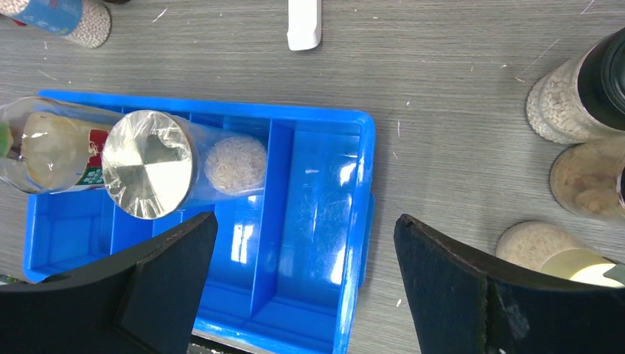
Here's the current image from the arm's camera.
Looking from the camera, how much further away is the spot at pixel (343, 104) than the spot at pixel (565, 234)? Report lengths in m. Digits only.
0.079
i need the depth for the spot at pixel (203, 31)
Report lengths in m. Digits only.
0.365
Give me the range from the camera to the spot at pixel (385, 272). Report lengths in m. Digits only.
0.316
